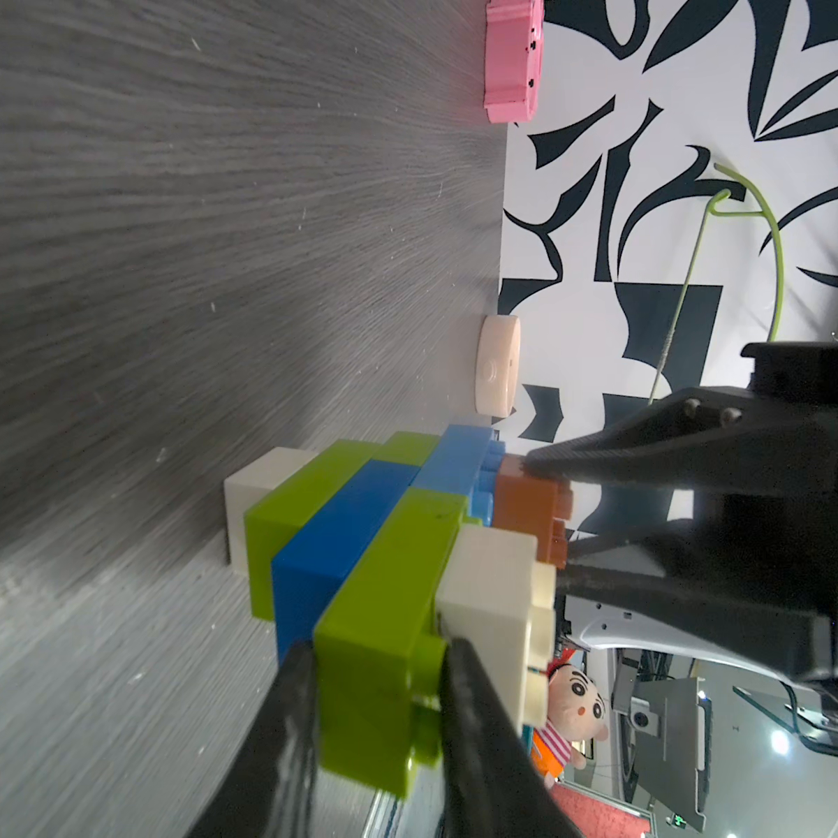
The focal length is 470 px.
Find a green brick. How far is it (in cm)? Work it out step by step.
Position in the image: (380, 647)
Endpoints: (315, 631), (445, 647)
Span in the image = √((445 − 315)² + (647 − 631)²) = 131 px
True span ≈ 2.3 cm
Depth = focal length × true span / span in the image = 470 × 2.3 / 131 = 8.3 cm
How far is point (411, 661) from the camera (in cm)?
7.9
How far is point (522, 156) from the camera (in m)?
0.670
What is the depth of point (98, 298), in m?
0.101
